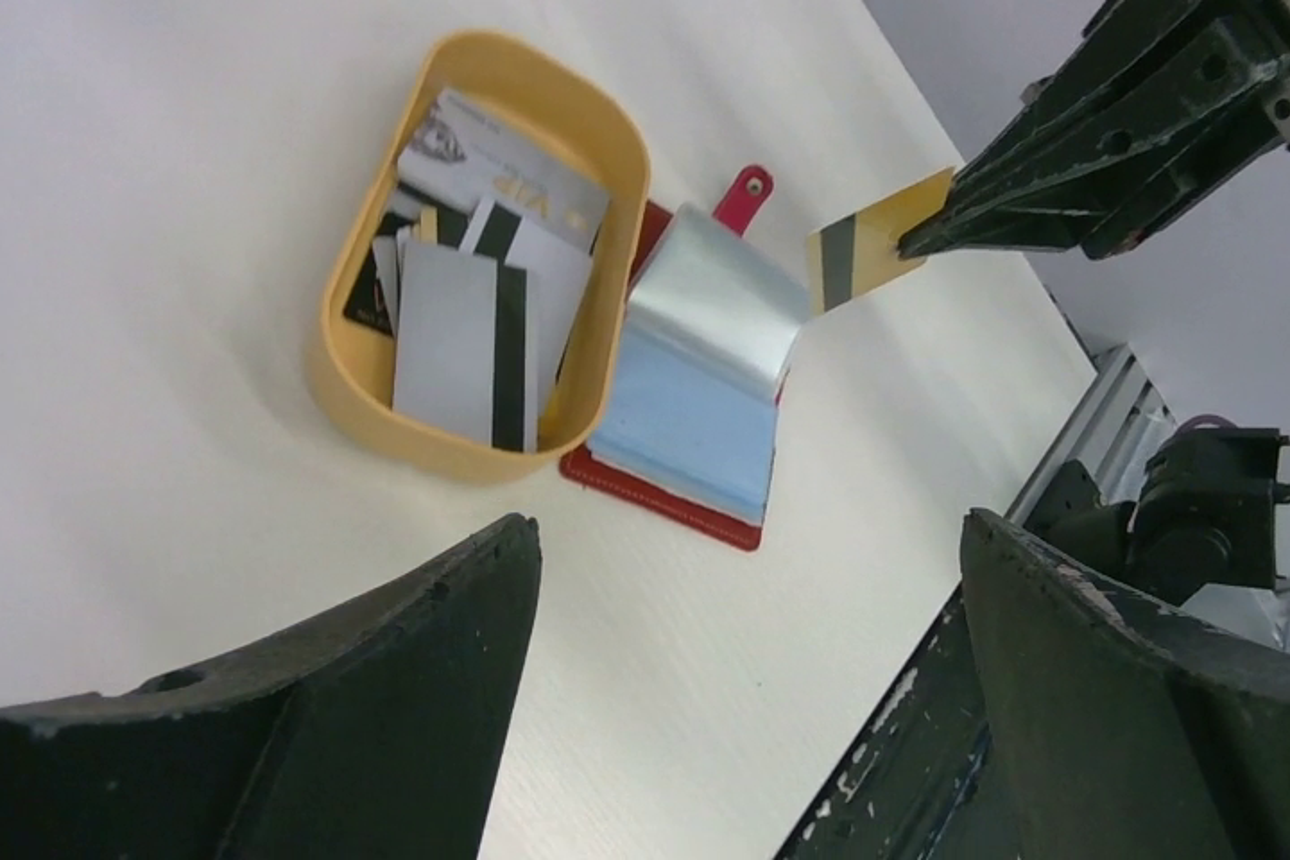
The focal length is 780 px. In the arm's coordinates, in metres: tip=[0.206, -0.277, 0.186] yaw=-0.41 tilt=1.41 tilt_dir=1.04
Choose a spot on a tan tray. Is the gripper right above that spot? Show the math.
Tan tray: pixel (525, 88)
Going straight down, the gripper lands at: (470, 672)
Gap right in the image ≈ -0.028 m (measured parallel to the ground, though from here the point appears right of the landing spot)
Gap up in the image ≈ 0.250 m
Image right, in the arm's axes = (cos(yaw), sin(yaw)) = (cos(-0.41), sin(-0.41)) = (0.917, -0.399)
Image up, in the arm's axes = (-sin(yaw), cos(yaw)) = (0.399, 0.917)
Move = gap right · image right + gap up · image up = -0.028 · (0.917, -0.399) + 0.250 · (0.399, 0.917) = (0.074, 0.240) m
New position = tip + move = (0.206, -0.277) + (0.074, 0.240) = (0.280, -0.037) m
Distance to move = √(0.074² + 0.240²) = 0.251 m
Lined up (within 0.02 m)? 0.251 ≥ 0.02, so no
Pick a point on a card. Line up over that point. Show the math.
Card: pixel (853, 249)
Going straight down, the gripper lands at: (470, 672)
Gap right in the image ≈ 0.078 m
Gap up in the image ≈ 0.140 m
Image right, in the arm's axes = (cos(yaw), sin(yaw)) = (cos(-0.41), sin(-0.41)) = (0.917, -0.399)
Image up, in the arm's axes = (-sin(yaw), cos(yaw)) = (0.399, 0.917)
Move = gap right · image right + gap up · image up = 0.078 · (0.917, -0.399) + 0.140 · (0.399, 0.917) = (0.127, 0.097) m
New position = tip + move = (0.206, -0.277) + (0.127, 0.097) = (0.333, -0.180) m
Distance to move = √(0.127² + 0.097²) = 0.160 m
Lined up to begin with (within 0.02 m)? 0.160 ≥ 0.02, so no
